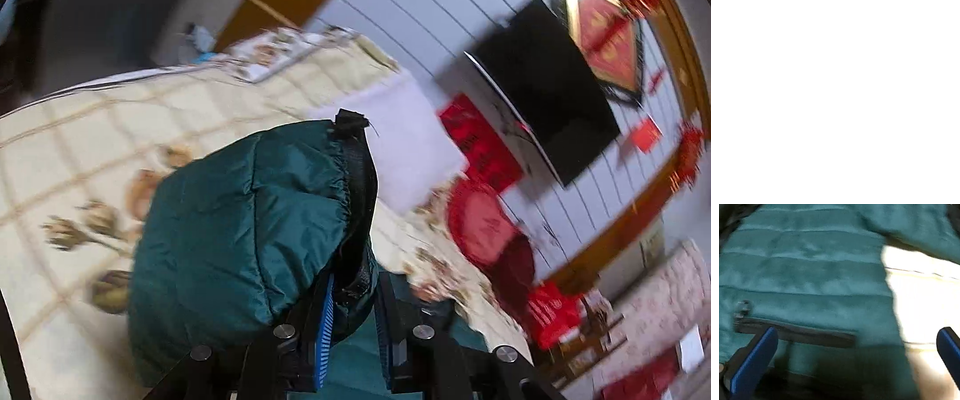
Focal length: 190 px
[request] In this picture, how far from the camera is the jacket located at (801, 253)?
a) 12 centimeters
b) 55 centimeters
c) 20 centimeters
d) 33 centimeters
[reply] c)
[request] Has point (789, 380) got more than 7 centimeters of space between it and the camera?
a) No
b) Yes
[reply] b)
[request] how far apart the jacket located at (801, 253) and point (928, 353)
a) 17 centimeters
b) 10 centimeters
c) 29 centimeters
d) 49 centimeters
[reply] a)
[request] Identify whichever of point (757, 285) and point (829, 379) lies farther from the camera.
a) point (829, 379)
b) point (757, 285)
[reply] b)
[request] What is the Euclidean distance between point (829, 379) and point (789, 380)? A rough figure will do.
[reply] 3 centimeters.
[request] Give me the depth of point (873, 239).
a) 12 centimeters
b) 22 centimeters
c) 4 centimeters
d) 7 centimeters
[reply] b)
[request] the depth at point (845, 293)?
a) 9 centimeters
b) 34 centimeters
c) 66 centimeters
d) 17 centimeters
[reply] d)
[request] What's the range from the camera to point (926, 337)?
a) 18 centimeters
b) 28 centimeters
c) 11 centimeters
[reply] a)
